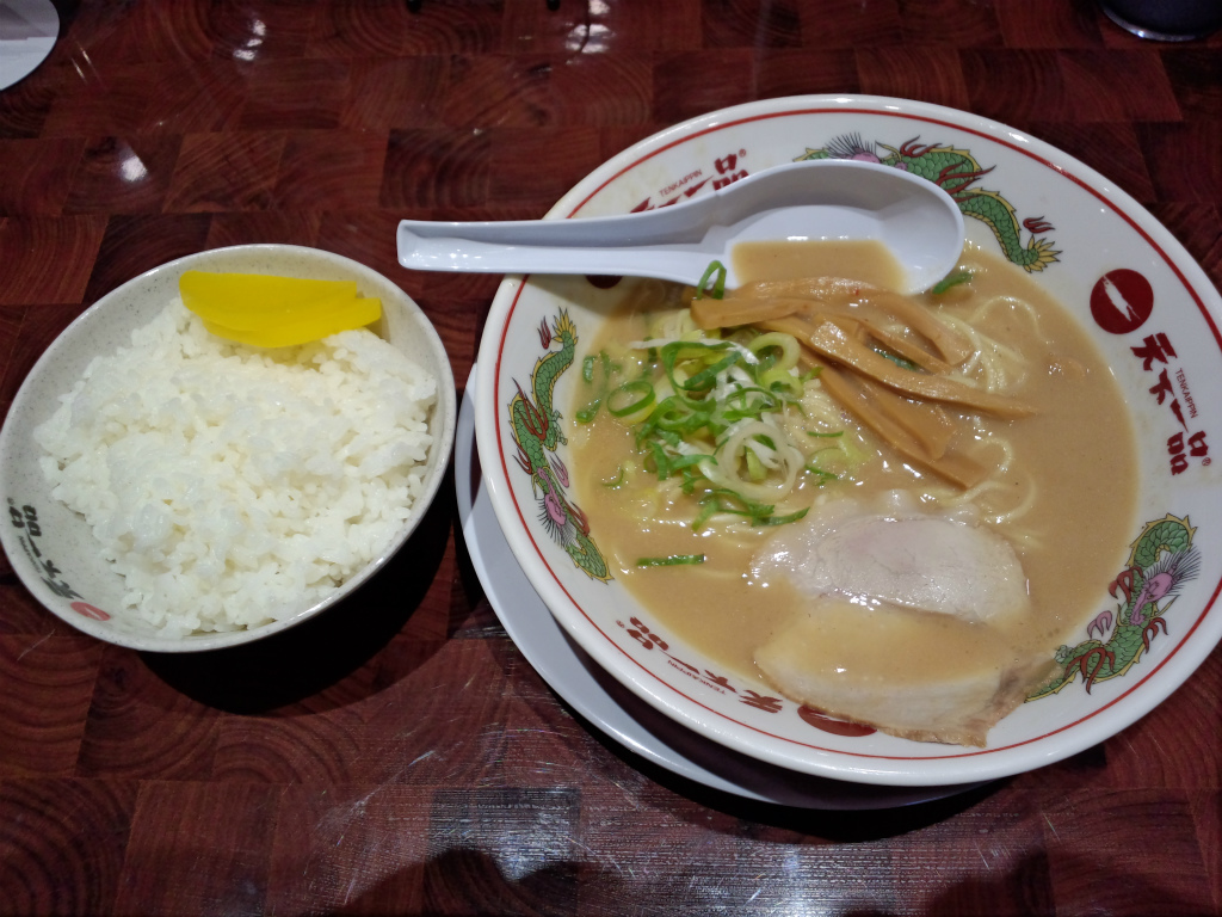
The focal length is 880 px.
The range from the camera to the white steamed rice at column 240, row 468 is 0.258 metres.
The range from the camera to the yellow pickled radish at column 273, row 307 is 0.277 metres.
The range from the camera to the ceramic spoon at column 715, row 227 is 0.274 metres.
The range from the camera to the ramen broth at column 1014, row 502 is 0.252 metres.
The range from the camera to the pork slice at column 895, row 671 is 0.229 metres.
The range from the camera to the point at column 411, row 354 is 0.278 metres.
